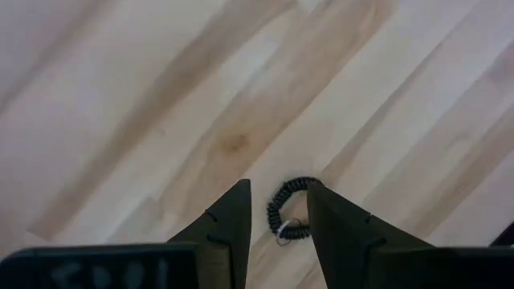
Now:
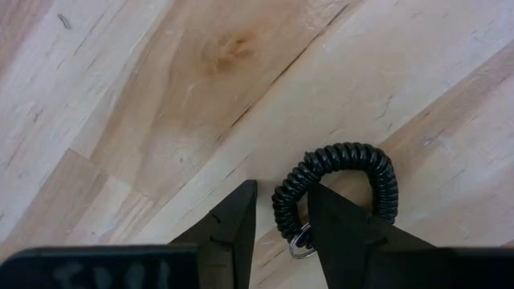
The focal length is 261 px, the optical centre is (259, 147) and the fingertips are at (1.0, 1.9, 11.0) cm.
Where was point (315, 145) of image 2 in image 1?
[287, 179]
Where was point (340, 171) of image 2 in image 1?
[299, 193]
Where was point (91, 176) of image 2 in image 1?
[156, 212]
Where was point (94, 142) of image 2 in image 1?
[162, 192]
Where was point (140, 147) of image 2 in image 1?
[186, 194]
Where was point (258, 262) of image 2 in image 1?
[253, 260]
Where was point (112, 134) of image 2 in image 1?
[170, 189]
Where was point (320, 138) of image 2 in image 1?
[290, 176]
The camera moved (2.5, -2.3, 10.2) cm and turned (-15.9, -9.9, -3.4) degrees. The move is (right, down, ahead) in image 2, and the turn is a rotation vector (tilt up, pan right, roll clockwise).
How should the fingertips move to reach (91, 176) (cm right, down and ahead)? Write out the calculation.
In image 1: (156, 212)
Lens distortion: small
Corrected for the turn = (156, 212) rotated by (15.9, 9.9, 3.4) degrees = (206, 132)
Disparity in x = 206 - 91 = 115 px
Pixels from centre = 206 - 259 = -53 px
Depth = (focal length * move right - pixels from centre * move ahead) / disparity = (261 * 2.5 - (-53) * 10.2) / 115 = (652.5 - (-540.6)) / 115 = 1193.1 / 115 = 10.4 cm
Right of the camera = (x - centre x) * depth / focal length = (91 - 259) * 10.4 / 261 = -6.7 cm
Down from the camera = (y - centre y) * depth / focal length = (176 - 147) * 10.4 / 261 = 1.2 cm
Offset = (right, down, depth) - fingertips = (-6.7, 1.2, 10.4) - (1.0, 1.9, 11.0) = (-7.7, -0.7, -0.6) cm
Is that point where the fingertips would close? no
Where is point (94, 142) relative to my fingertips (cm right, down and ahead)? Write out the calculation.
In image 1: (162, 192)
Lens distortion: small
Corrected for the turn = (162, 192) rotated by (15.9, 9.9, 3.4) degrees = (211, 114)
Disparity in x = 211 - 94 = 117 px
Pixels from centre = 211 - 259 = -48 px
Depth = (focal length * move right - pixels from centre * move ahead) / disparity = (261 * 2.5 - (-48) * 10.2) / 117 = (652.5 - (-489.6)) / 117 = 1142.1 / 117 = 9.8 cm
Right of the camera = (x - centre x) * depth / focal length = (94 - 259) * 9.8 / 261 = -6.2 cm
Down from the camera = (y - centre y) * depth / focal length = (142 - 147) * 9.8 / 261 = -0.2 cm
Offset = (right, down, depth) - fingertips = (-6.2, -0.2, 9.8) - (1.0, 1.9, 11.0) = (-7.2, -2.1, -1.2) cm
Is that point where the fingertips would close? no
